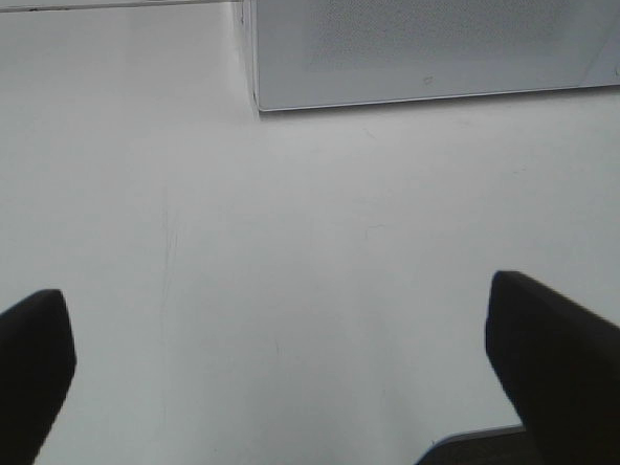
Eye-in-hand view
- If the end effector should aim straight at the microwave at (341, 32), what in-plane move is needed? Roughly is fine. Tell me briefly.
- The move is 57 mm to the right and 41 mm up.
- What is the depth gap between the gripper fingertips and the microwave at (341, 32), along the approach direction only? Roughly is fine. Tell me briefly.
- 373 mm or so.
